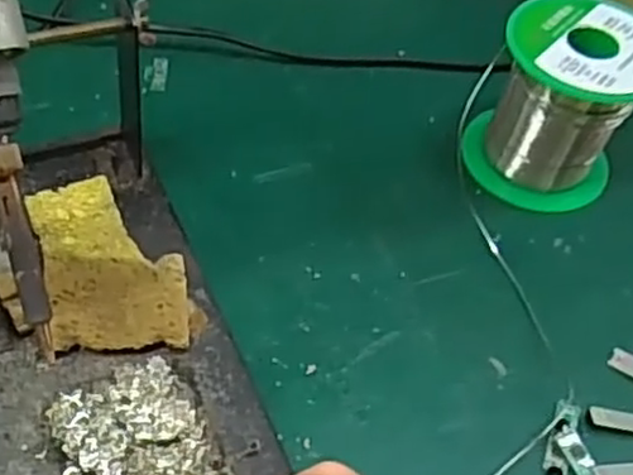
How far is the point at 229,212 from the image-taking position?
0.38m

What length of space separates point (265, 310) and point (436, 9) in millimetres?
219

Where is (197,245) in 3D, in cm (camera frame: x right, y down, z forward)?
(-5.2, 0.4, 36.2)

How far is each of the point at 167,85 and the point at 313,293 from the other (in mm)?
139

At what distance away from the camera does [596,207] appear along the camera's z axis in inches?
16.19

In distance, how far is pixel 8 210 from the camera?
0.22 metres

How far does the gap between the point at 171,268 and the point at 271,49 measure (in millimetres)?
166

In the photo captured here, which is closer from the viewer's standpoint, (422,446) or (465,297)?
(422,446)

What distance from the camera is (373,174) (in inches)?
15.65

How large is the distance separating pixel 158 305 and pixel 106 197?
0.06m

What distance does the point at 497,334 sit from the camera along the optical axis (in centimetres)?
35.9

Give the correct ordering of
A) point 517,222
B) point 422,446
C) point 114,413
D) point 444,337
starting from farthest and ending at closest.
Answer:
point 517,222
point 444,337
point 422,446
point 114,413

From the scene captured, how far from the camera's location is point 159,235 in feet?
1.14

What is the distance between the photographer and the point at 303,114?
420 mm

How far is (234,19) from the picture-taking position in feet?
1.49

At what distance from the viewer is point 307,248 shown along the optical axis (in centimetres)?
37.2

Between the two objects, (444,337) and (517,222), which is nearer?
(444,337)

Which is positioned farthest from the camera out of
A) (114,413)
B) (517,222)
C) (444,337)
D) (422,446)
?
(517,222)

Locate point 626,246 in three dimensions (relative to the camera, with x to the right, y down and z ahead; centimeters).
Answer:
(13.5, 0.5, 39.8)

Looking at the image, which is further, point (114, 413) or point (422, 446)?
point (422, 446)

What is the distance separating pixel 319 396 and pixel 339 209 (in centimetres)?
9.5

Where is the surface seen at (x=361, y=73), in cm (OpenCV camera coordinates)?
(2.1, -8.3, 44.2)

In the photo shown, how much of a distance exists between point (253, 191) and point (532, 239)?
0.13m
